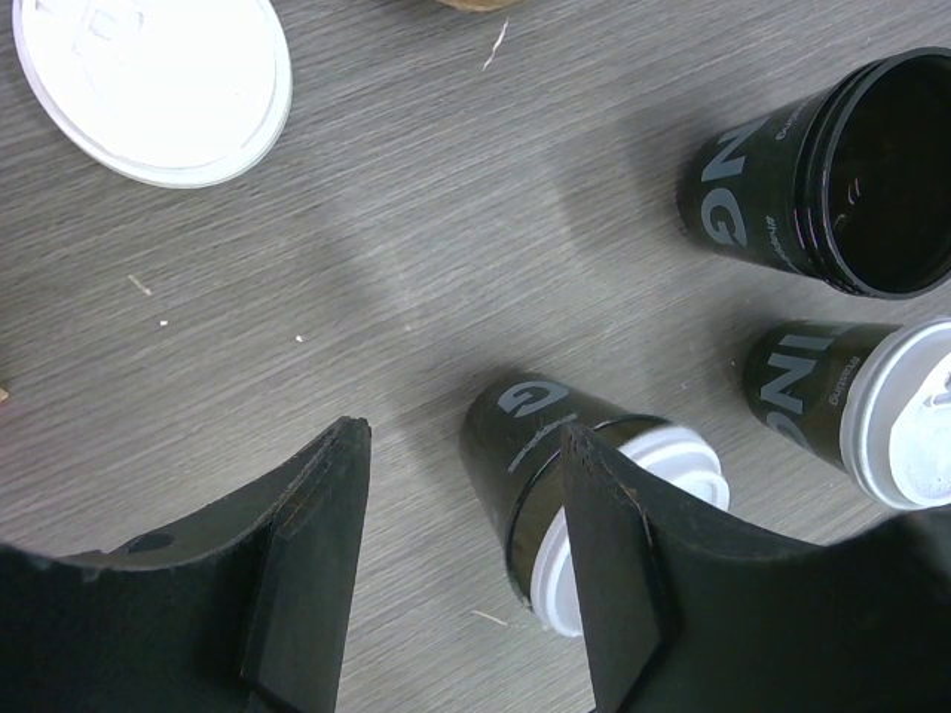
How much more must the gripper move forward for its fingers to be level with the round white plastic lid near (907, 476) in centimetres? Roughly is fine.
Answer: Around 4 cm forward.
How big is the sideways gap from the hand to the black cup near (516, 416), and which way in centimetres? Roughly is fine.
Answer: It comes to 2 cm to the right.
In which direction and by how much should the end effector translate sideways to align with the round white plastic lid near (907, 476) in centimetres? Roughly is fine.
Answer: That's 19 cm to the right.
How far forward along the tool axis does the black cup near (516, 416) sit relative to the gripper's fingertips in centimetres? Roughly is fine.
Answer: It's 6 cm.
